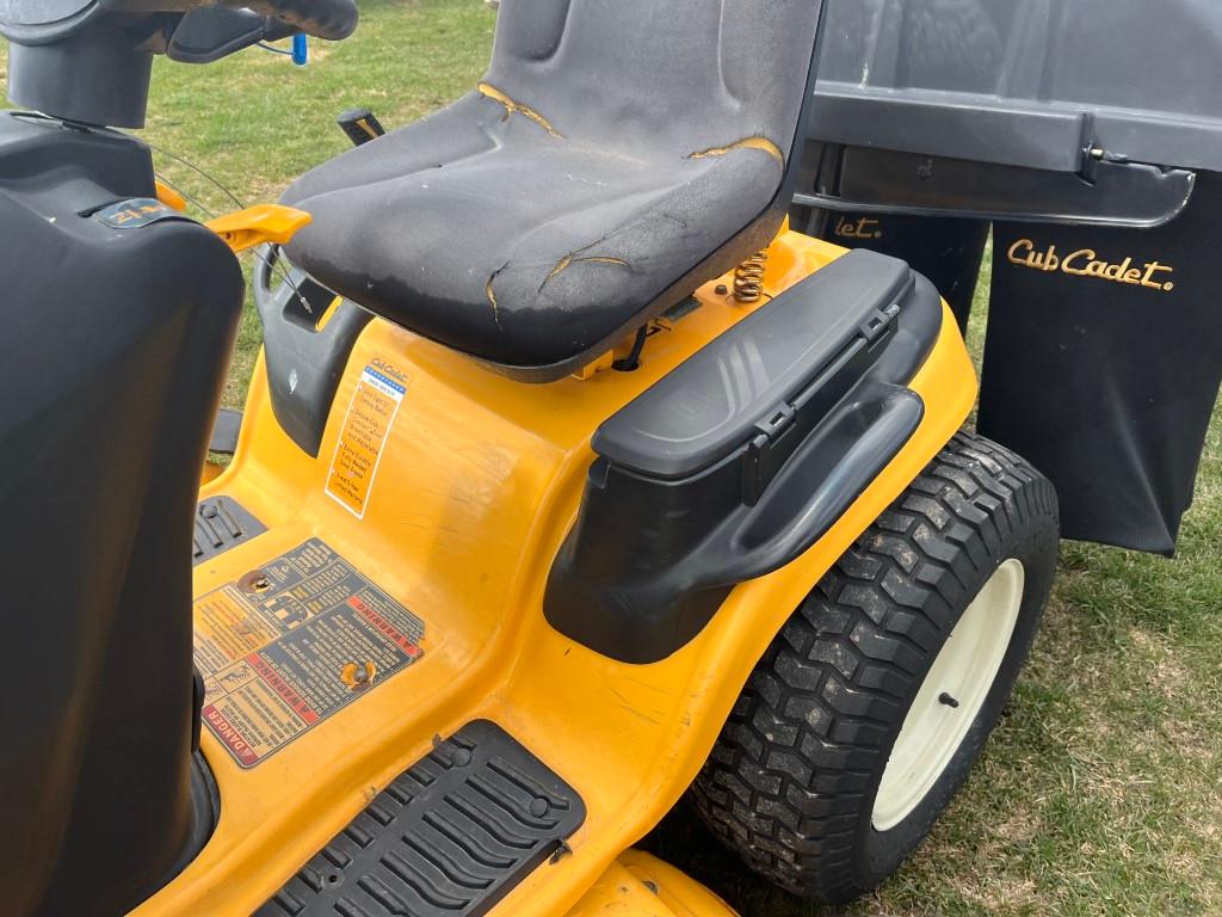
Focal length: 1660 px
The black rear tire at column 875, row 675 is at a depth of 1.642 m.
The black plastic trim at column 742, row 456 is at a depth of 1.565 m.
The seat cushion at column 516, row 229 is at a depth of 1.653 m.
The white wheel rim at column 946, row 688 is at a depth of 1.950 m.
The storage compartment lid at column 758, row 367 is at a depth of 1.643 m.
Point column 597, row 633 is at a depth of 1.625 m.
